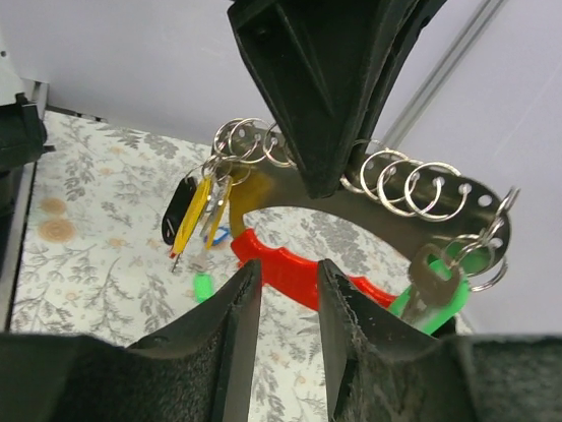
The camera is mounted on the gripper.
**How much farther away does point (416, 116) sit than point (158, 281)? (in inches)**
17.2 inches

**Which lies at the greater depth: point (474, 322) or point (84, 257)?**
point (474, 322)

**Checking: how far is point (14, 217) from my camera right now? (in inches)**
18.3 inches

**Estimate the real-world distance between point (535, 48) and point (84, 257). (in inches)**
32.0 inches

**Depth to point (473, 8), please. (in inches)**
31.1 inches

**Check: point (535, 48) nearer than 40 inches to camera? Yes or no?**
yes

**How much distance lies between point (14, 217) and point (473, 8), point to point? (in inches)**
34.4 inches

